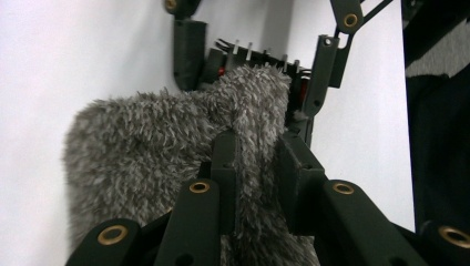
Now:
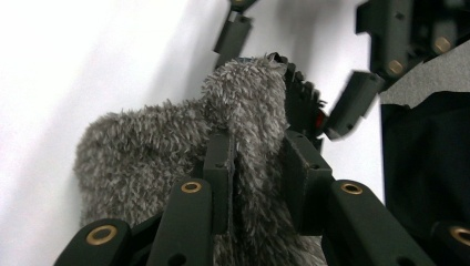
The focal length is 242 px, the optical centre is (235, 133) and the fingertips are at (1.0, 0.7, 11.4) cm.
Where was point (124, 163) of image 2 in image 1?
[110, 158]
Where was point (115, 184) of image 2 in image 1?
[100, 183]
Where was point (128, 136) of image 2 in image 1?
[114, 126]
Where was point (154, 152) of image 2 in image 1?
[143, 145]
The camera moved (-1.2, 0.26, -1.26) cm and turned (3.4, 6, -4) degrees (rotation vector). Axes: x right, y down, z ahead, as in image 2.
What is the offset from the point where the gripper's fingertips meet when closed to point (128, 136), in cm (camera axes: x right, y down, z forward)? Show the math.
Same point in image 1: (114, 126)
Lens distortion: small
Without the rotation = (114, 126) rotated by (-3.4, -6, 4) degrees = (81, 131)
Disparity in x = 81 - 128 = -47 px
Pixels from centre = 81 - 235 = -154 px
Depth = (focal length * move right - pixels from centre * move ahead) / disparity = (242 * (-1.2) - (-154) * (-1.26)) / (-47) = (-290.4 - 194.04) / (-47) = -484.44 / (-47) = 10.3 cm
Right of the camera = (x - centre x) * depth / focal length = (128 - 235) * 10.3 / 242 = -4.6 cm
Down from the camera = (y - centre y) * depth / focal length = (136 - 133) * 10.3 / 242 = 0.1 cm
Offset = (right, down, depth) - fingertips = (-4.6, 0.1, 10.3) - (1.0, 0.7, 11.4) = (-5.6, -0.6, -1.1) cm
Would the fingertips close on that exact spot? no
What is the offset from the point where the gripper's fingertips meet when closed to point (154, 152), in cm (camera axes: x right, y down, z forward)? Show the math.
Same point in image 1: (143, 145)
Lens distortion: small
Without the rotation = (143, 145) rotated by (-3.4, -6, 4) degrees = (111, 153)
Disparity in x = 111 - 154 = -43 px
Pixels from centre = 111 - 235 = -124 px
Depth = (focal length * move right - pixels from centre * move ahead) / disparity = (242 * (-1.2) - (-124) * (-1.26)) / (-43) = (-290.4 - 156.24) / (-43) = -446.64 / (-43) = 10.4 cm
Right of the camera = (x - centre x) * depth / focal length = (154 - 235) * 10.4 / 242 = -3.5 cm
Down from the camera = (y - centre y) * depth / focal length = (152 - 133) * 10.4 / 242 = 0.8 cm
Offset = (right, down, depth) - fingertips = (-3.5, 0.8, 10.4) - (1.0, 0.7, 11.4) = (-4.5, 0.1, -1.0) cm
Would the fingertips close on that exact spot? maybe
